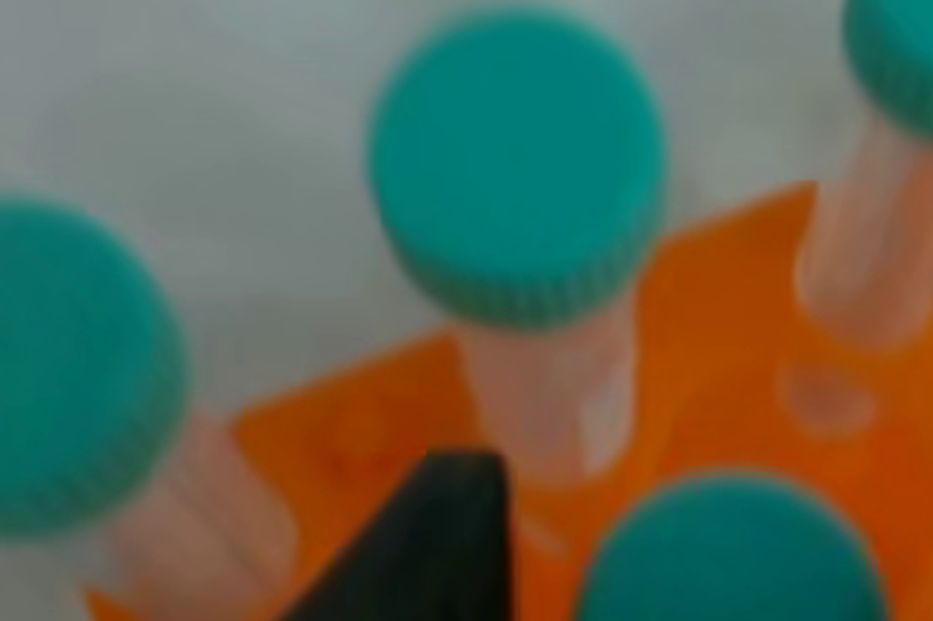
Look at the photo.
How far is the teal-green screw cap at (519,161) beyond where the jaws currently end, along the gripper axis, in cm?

roughly 2.5 cm

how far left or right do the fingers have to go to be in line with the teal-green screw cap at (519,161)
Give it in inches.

0.8 in left

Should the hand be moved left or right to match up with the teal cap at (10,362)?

left

